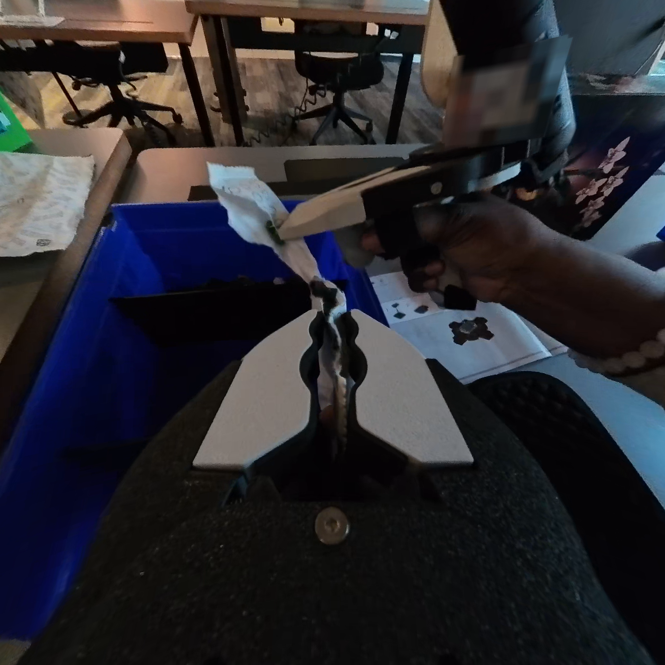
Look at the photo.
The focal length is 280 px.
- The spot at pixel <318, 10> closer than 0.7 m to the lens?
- no
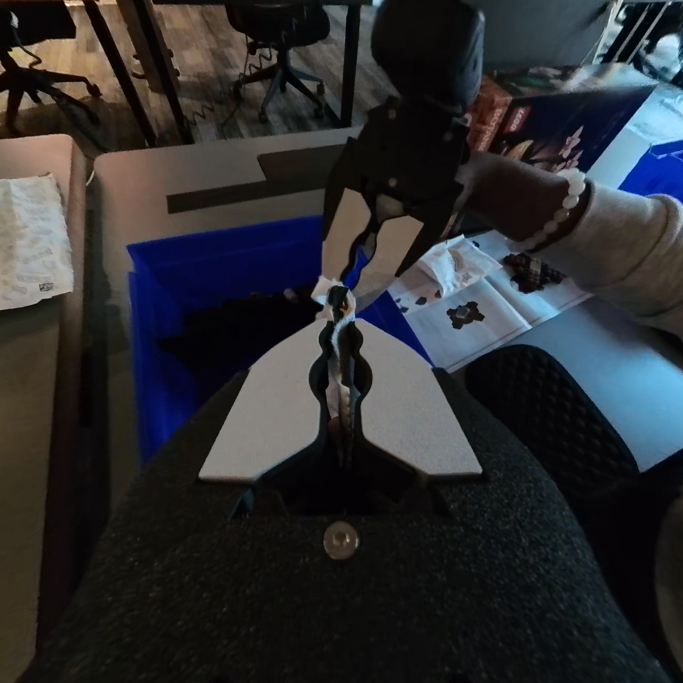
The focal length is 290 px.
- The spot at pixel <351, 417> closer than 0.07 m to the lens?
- no
